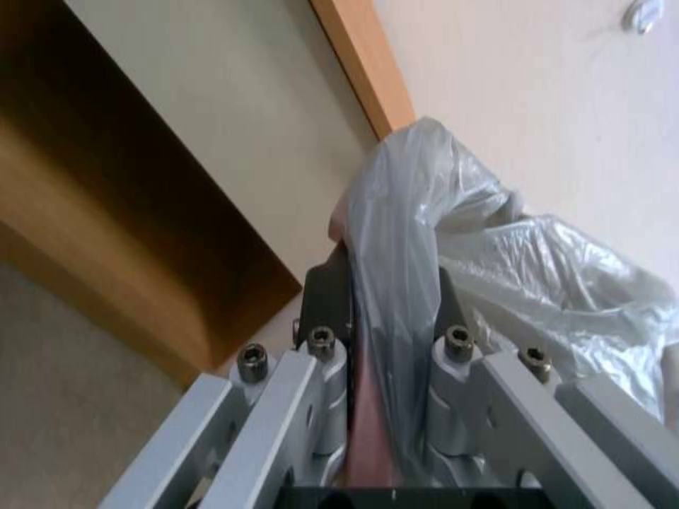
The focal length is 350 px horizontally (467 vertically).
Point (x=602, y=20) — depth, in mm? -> Approximately 592 millimeters.
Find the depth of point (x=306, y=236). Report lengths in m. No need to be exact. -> Approximately 0.36 meters.
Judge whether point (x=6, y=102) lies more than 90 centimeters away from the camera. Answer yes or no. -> No.
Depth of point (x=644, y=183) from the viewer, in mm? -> Approximately 779 millimeters.
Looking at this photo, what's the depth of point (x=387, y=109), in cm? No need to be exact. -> Approximately 30 centimeters.
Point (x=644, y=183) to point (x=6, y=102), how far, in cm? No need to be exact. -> Approximately 114 centimeters.
